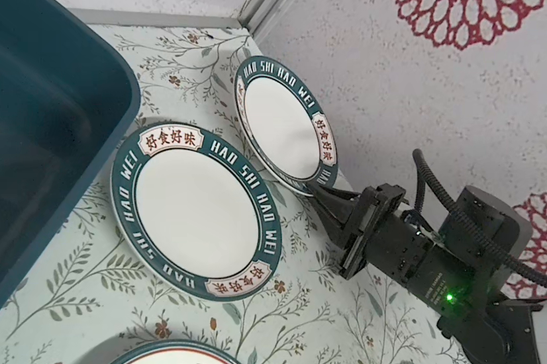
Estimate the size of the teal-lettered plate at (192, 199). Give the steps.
Actual size ≈ 17.5 cm
Opposite edges: (143, 129), (250, 293)
Size in the image = √((250 − 143)² + (293 − 129)²) = 196 px
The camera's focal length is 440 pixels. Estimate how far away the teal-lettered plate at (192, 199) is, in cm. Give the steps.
Depth = focal length × actual size / size in the image = 440 × 17.5 / 196 = 39.3 cm
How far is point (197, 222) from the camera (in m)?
0.43
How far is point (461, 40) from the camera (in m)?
0.58
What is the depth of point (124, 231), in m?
0.35
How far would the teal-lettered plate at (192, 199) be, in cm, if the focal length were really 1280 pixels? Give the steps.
Depth = focal length × actual size / size in the image = 1280 × 17.5 / 196 = 114.3 cm
